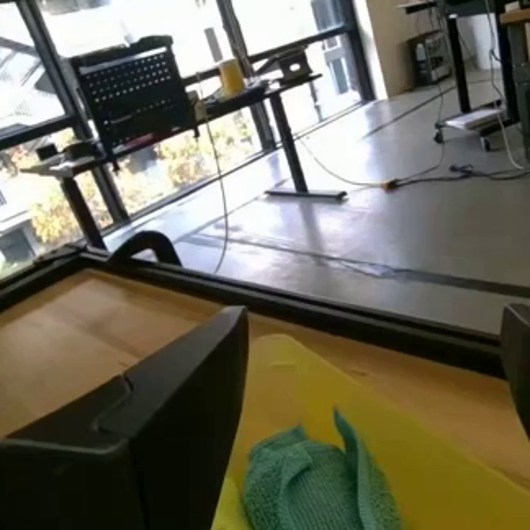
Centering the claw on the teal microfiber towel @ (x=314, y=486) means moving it 15mm to the left and 137mm down.
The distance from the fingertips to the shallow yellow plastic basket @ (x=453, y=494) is 172mm.
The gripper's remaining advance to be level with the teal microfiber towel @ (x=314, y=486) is 92mm.
